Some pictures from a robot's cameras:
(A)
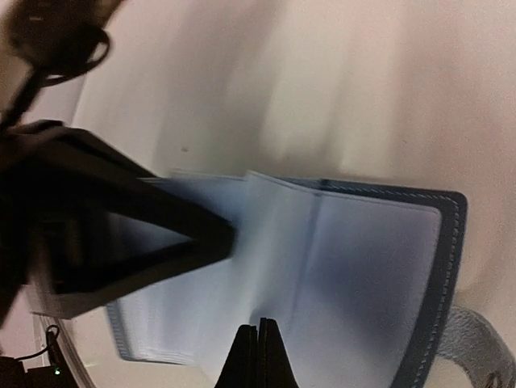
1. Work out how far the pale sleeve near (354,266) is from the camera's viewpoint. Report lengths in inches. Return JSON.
{"result_in": 4.2}
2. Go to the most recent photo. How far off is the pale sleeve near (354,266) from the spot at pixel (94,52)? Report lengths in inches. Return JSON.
{"result_in": 5.1}
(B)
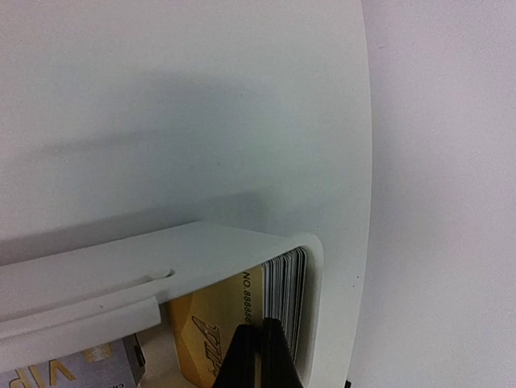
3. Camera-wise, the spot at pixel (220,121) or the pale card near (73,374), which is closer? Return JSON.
{"result": "pale card near (73,374)"}
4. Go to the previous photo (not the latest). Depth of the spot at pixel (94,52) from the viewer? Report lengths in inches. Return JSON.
{"result_in": 3.0}
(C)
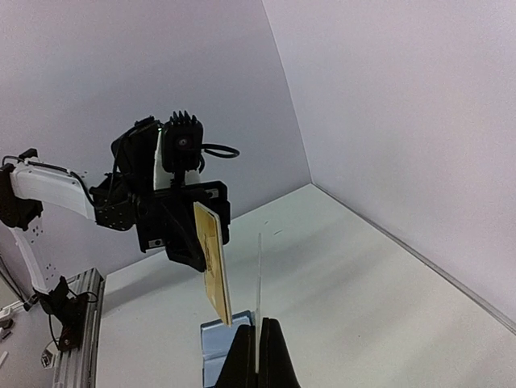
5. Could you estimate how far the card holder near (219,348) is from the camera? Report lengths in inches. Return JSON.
{"result_in": 17.4}
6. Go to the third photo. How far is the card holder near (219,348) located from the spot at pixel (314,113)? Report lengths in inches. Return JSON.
{"result_in": 23.4}
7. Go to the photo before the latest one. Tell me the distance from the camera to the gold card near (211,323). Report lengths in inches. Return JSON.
{"result_in": 4.1}
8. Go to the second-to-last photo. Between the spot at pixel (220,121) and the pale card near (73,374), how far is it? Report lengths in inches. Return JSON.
{"result_in": 5.2}
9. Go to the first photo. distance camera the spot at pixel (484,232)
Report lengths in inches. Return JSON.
{"result_in": 3.1}
